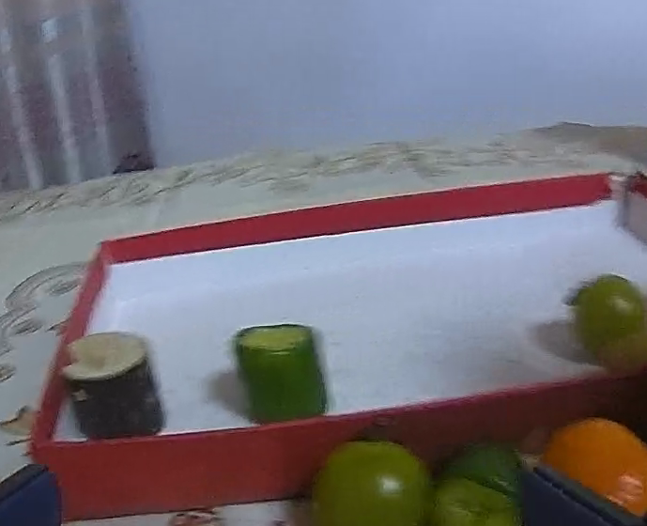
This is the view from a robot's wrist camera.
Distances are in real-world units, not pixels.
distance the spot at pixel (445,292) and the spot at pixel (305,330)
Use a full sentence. The actual distance between the spot at pixel (445,292) and the spot at pixel (305,330) is close to 115 millimetres.
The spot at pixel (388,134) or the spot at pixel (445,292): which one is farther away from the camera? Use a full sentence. Between the spot at pixel (388,134) and the spot at pixel (445,292), the greater distance from the camera belongs to the spot at pixel (388,134).
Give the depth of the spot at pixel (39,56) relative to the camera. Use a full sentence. The scene depth at the spot at pixel (39,56) is 1139 millimetres.
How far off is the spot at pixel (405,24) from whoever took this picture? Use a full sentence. Relative to the camera, the spot at pixel (405,24) sits at a depth of 1130 millimetres.
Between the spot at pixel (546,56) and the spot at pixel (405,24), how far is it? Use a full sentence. The actual distance between the spot at pixel (405,24) and the spot at pixel (546,56) is close to 240 millimetres.
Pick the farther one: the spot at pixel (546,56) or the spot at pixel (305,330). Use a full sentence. Measured from the camera, the farther of the spot at pixel (546,56) and the spot at pixel (305,330) is the spot at pixel (546,56).
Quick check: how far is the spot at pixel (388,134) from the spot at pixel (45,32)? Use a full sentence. A straight line from the spot at pixel (388,134) to the spot at pixel (45,32) would be 642 millimetres long.
